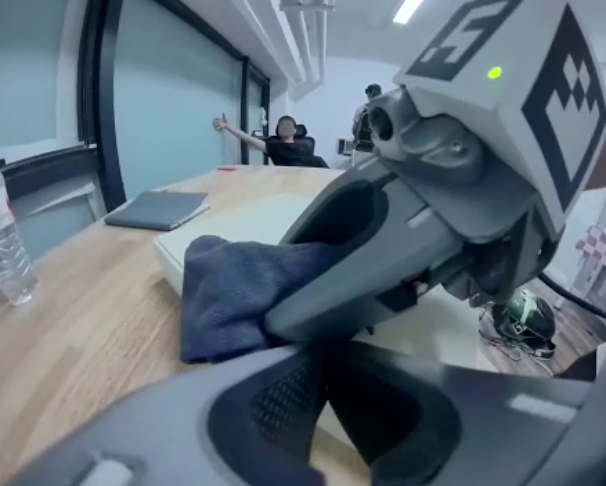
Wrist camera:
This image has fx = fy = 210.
[request] Under 19 cm from the camera, the spot at pixel 367,254? True or false?
[reply] true
[request] Give me the depth of the cloth at 230,292. Report lengths in centimetres. No need to be exact.
[reply] 11
[request] How far from the camera would you say the spot at pixel 444,172 is in centimetres? No need to be exact.
[reply] 8
[request] Please tell me whether the spot at pixel 169,330 or the spot at pixel 414,136 is farther from the camera.
[reply] spot at pixel 169,330
[request] I want to know how far the spot at pixel 230,90 is from the cloth at 230,292. Report lengths in centimetres. No need to be exact.
[reply] 236
[request] What distance is the spot at pixel 230,90 from the camera at in centimetres? No need to be exact.
[reply] 177
[request] farther from camera: the spot at pixel 444,157 or the spot at pixel 321,112?
[reply] spot at pixel 321,112
